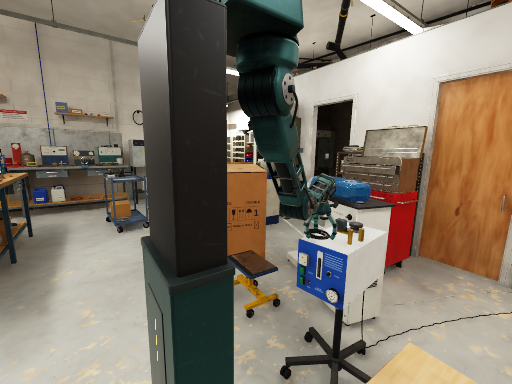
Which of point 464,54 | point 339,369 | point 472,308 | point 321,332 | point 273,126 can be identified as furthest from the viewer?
point 464,54

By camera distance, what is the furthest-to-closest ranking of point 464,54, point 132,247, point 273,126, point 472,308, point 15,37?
point 15,37 → point 132,247 → point 464,54 → point 472,308 → point 273,126

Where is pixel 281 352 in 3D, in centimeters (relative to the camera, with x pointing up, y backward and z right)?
(-100.9, -150.1, 16.0)

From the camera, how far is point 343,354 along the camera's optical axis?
4.411ft

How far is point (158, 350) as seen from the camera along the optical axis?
1.502ft

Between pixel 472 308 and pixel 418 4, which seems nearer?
pixel 472 308

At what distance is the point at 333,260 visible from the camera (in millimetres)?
1012

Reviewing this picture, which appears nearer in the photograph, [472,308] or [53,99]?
[472,308]

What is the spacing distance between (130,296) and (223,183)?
7.066ft

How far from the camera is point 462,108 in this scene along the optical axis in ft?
8.139

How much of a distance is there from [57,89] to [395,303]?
657.5 cm

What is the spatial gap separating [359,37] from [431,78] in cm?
303.1

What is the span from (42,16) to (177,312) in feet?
21.055

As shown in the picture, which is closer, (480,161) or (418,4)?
(480,161)

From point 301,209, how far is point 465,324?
2026mm

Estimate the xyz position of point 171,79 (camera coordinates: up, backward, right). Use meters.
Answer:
(0.149, -0.317, -0.112)

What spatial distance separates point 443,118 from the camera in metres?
2.619

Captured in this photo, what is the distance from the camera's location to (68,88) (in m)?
4.882

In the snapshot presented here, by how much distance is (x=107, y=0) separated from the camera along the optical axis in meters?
3.833

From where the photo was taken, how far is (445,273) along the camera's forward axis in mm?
2520

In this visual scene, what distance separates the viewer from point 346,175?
2.775 m

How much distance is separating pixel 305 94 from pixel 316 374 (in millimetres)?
3921

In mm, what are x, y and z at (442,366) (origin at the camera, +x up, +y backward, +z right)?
(-612, -837, 654)
